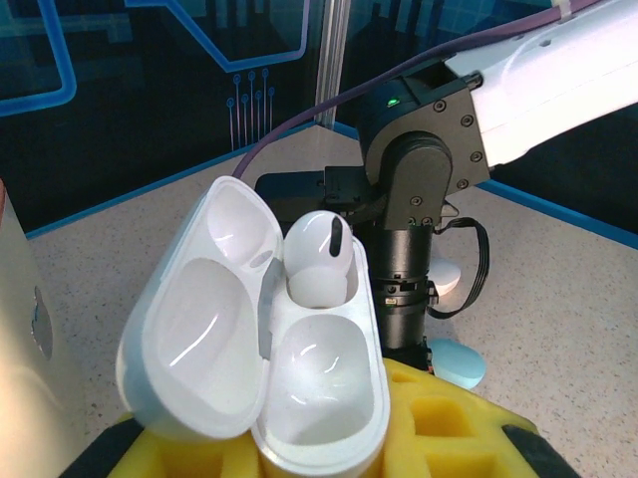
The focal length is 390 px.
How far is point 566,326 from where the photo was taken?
18.25 inches

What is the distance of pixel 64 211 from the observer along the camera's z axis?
55.5cm

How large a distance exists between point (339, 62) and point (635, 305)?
703mm

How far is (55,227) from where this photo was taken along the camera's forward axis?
0.521 m

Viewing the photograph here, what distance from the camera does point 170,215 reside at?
56.3 centimetres

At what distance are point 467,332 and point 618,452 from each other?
0.163m

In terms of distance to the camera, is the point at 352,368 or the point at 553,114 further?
the point at 553,114

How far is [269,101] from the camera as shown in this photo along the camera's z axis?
0.798m

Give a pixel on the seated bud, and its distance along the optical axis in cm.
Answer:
[319, 261], 7.8 cm

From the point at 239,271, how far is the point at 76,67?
55.5 centimetres

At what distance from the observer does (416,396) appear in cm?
6.5

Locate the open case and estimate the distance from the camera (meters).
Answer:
[325,393], 0.061 meters

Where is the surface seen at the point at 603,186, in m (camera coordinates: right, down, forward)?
(0.494, -0.090, 0.666)

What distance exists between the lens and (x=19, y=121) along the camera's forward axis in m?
0.464

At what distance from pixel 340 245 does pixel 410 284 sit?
19.3 centimetres

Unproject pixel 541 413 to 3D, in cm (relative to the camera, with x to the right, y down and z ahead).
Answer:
(21.4, 16.8, 36.8)

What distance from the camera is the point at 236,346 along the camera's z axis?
6.2 cm

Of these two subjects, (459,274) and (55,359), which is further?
(459,274)
